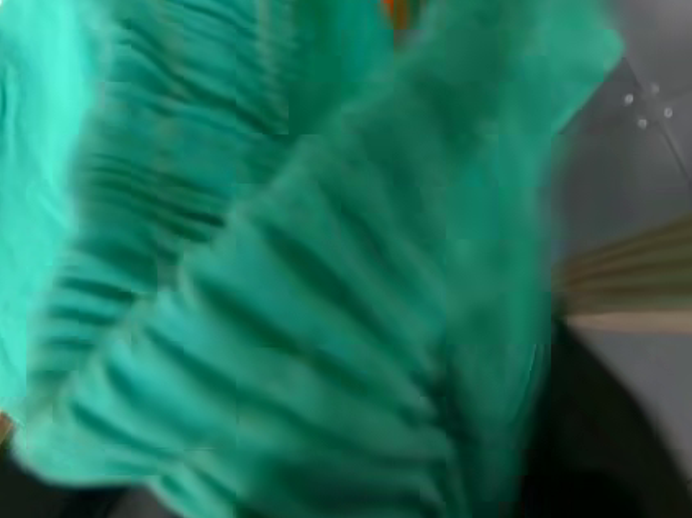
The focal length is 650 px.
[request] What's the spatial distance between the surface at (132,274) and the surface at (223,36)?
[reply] about 4.7 cm
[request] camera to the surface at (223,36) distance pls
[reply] about 9.9 cm
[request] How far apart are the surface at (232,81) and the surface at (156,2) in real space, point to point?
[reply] about 2.1 cm
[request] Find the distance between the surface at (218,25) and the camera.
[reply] about 10.0 cm
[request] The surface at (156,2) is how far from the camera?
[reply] about 10.1 cm
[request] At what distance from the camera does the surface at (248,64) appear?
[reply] about 9.7 cm
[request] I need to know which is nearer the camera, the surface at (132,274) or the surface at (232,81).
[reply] the surface at (132,274)
